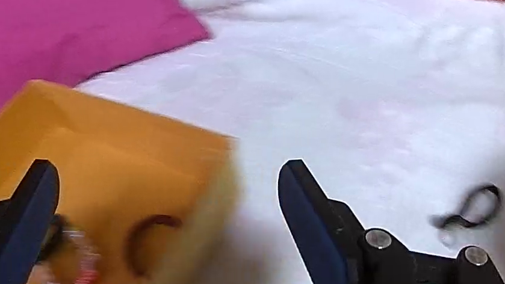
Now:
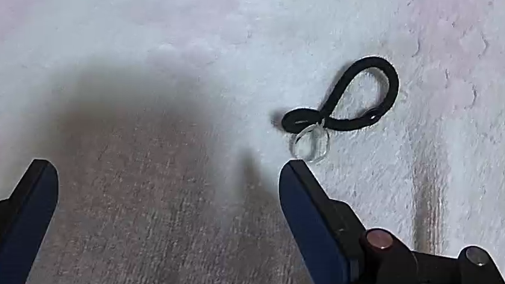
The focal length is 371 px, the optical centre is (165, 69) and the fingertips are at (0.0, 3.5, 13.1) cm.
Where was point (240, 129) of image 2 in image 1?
[413, 225]
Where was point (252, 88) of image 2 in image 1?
[418, 200]
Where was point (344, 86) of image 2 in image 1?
[470, 201]
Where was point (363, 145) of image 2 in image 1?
[479, 238]
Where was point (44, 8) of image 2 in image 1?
[267, 123]
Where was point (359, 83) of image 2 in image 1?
[479, 199]
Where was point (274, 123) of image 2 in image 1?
[430, 222]
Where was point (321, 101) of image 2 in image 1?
[457, 209]
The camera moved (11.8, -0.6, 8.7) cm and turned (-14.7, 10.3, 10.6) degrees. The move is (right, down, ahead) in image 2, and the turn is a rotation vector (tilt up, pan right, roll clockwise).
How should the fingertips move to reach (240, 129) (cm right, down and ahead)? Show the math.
Match in image 1: (413, 225)
Lens distortion: too large to triangulate
Depth by eye ≈ 16.4 cm
Right of the camera = (x - centre x) * depth / focal length = (240 - 165) * 16.4 / 371 = 3.3 cm
Down from the camera = (y - centre y) * depth / focal length = (129 - 69) * 16.4 / 371 = 2.7 cm
From the fingertips = (right, down, depth) - fingertips = (3.3, 2.7, 16.4) - (0.0, 3.5, 13.1) = (3.3, -0.8, 3.3) cm
Between the fingers? no
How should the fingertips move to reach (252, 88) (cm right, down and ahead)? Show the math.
Match in image 1: (418, 200)
Lens distortion: too large to triangulate
Depth by eye ≈ 17.8 cm
Right of the camera = (x - centre x) * depth / focal length = (252 - 165) * 17.8 / 371 = 4.2 cm
Down from the camera = (y - centre y) * depth / focal length = (88 - 69) * 17.8 / 371 = 0.9 cm
From the fingertips = (right, down, depth) - fingertips = (4.2, 0.9, 17.8) - (0.0, 3.5, 13.1) = (4.2, -2.6, 4.7) cm
Between the fingers? no
